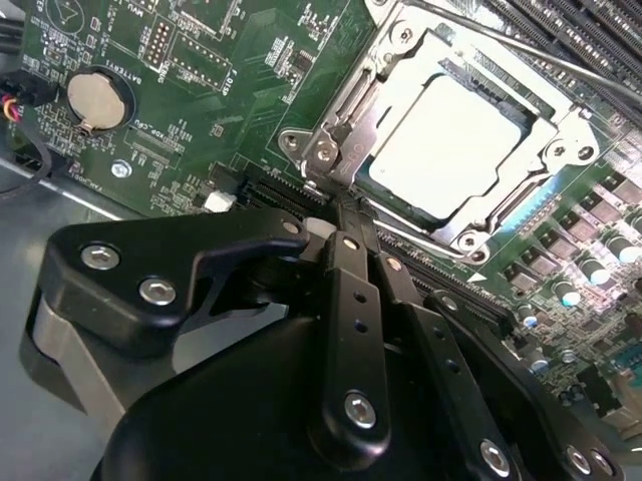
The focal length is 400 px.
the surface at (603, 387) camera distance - 0.20 m.
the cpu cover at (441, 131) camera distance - 0.14 m.
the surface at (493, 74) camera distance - 0.13 m.
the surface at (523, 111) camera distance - 0.14 m.
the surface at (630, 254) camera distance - 0.16 m.
